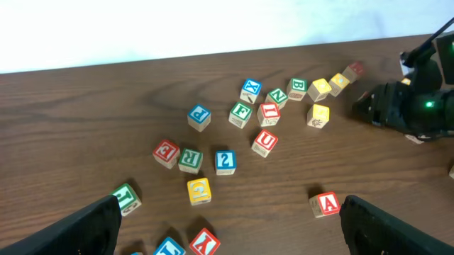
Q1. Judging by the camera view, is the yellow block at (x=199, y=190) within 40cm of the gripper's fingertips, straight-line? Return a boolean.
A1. true

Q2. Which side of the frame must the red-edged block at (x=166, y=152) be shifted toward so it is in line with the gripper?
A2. right

